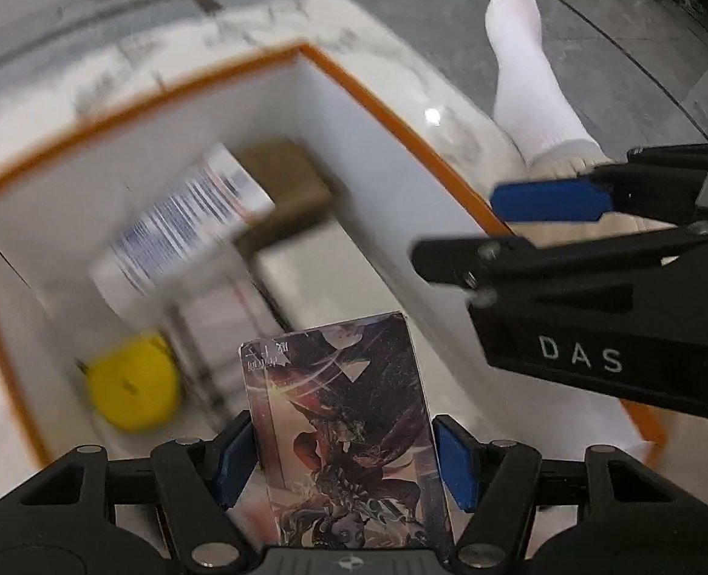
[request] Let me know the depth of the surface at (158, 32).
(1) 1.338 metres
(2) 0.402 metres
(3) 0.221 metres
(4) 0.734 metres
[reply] (2)
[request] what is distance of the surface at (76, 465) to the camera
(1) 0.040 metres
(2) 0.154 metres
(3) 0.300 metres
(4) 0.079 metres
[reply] (4)
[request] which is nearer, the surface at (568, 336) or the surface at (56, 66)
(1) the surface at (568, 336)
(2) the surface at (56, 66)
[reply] (1)
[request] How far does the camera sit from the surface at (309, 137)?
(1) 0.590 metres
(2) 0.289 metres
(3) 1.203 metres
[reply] (2)
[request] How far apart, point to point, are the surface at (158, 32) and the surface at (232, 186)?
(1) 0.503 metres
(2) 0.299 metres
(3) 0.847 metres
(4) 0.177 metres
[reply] (2)
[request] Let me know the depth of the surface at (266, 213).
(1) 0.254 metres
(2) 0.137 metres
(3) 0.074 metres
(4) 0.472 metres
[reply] (1)
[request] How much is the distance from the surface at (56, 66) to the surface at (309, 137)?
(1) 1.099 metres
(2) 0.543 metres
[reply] (1)
